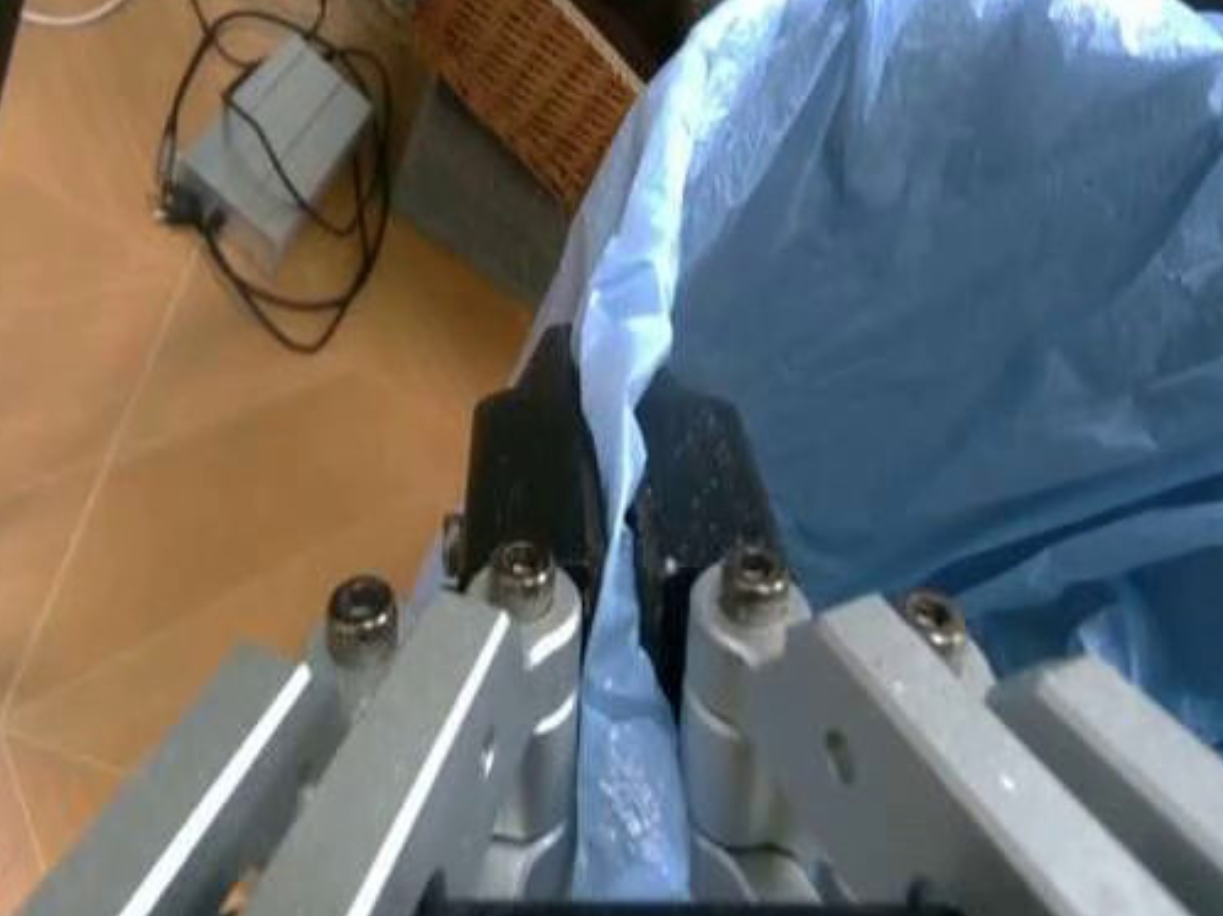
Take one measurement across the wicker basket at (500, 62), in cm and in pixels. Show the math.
Real span ≈ 18.1 cm
Opposite edges: (462, 96), (572, 1)
Apparent span = sqrt((572 - 462)^2 + (96 - 1)^2) = 145 px
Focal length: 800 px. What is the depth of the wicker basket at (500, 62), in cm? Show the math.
Depth = focal length * real span / apparent span = 800 * 18.1 / 145 = 99.9 cm
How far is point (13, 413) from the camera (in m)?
0.749
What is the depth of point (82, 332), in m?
0.817
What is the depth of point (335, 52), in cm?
118.3
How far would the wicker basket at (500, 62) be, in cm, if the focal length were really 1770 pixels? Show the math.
Depth = focal length * real span / apparent span = 1770 * 18.1 / 145 = 220.9 cm
